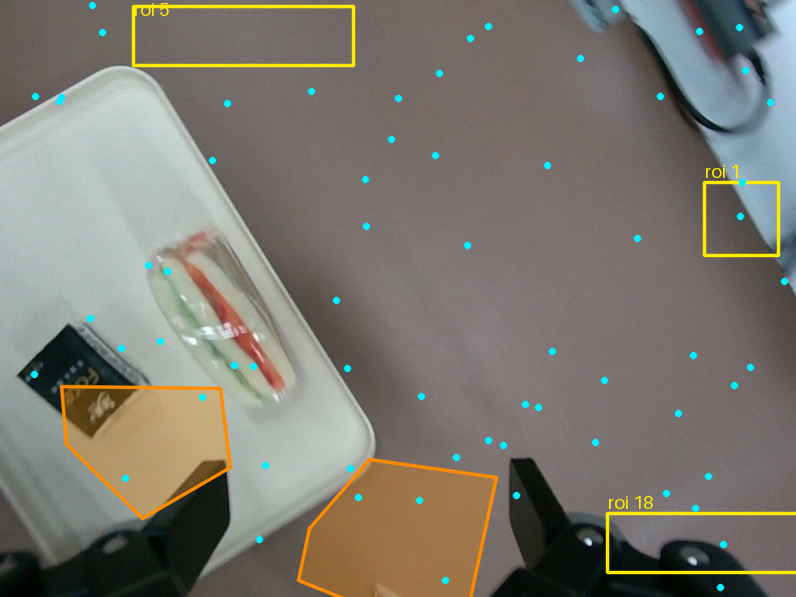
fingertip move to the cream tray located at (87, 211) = Left: 0.245 m / up: 0.094 m / forward: 0.239 m
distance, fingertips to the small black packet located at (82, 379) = 0.304 m
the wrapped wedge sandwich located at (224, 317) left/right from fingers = Left: 0.120 m
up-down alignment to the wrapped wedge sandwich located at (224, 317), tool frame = Up: 0.015 m
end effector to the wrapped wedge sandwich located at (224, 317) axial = 0.192 m
